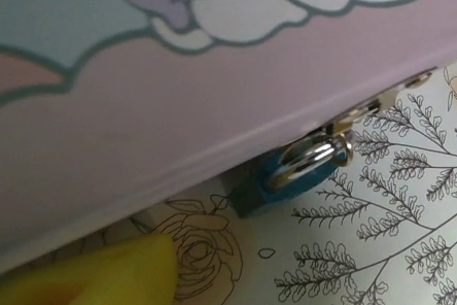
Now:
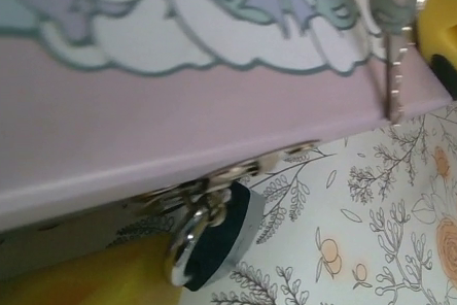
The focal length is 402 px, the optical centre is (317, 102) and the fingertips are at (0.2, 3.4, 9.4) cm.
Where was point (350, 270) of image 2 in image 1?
out of view
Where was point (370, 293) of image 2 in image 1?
out of view
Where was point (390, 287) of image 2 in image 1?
out of view
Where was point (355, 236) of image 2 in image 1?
out of view
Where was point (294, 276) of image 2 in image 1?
[426, 103]
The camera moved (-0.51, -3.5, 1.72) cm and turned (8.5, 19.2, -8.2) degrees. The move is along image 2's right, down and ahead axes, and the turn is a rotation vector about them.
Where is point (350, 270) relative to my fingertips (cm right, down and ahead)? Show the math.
In image 1: out of view, so can't triangulate
Depth by eye: about 16.1 cm
Right of the camera = (x - centre x) * depth / focal length = (350 - 317) * 16.1 / 402 = 1.3 cm
Down from the camera = (y - centre y) * depth / focal length = (270 - 102) * 16.1 / 402 = 6.7 cm
From the fingertips = (right, down, depth) - fingertips = (1.3, 6.7, 16.1) - (0.2, 3.4, 9.4) = (1.1, 3.3, 6.7) cm
Would the fingertips close on that exact spot? no
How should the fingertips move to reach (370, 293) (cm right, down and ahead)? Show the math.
In image 1: out of view, so can't triangulate
Depth by eye: about 16.5 cm
Right of the camera = (x - centre x) * depth / focal length = (370 - 317) * 16.5 / 402 = 2.2 cm
Down from the camera = (y - centre y) * depth / focal length = (293 - 102) * 16.5 / 402 = 7.8 cm
From the fingertips = (right, down, depth) - fingertips = (2.2, 7.8, 16.5) - (0.2, 3.4, 9.4) = (2.0, 4.4, 7.1) cm
Would the fingertips close on that exact spot? no
